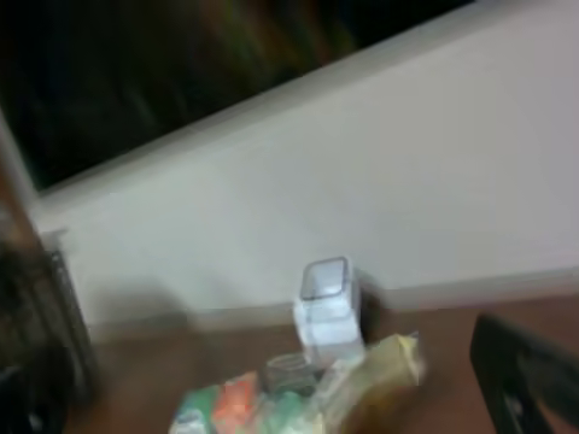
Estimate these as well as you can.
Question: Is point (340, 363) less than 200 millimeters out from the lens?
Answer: no

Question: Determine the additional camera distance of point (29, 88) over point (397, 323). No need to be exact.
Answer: It's 311 millimeters farther away.

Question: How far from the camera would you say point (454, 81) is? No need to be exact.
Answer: It's 540 millimeters away.

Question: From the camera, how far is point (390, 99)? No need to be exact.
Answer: Its depth is about 576 millimeters.

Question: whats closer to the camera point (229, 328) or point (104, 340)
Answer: The nearer one is point (229, 328).

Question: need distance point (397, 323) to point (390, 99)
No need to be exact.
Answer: That's roughly 323 millimeters.

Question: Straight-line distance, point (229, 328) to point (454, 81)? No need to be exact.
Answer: approx 546 millimeters

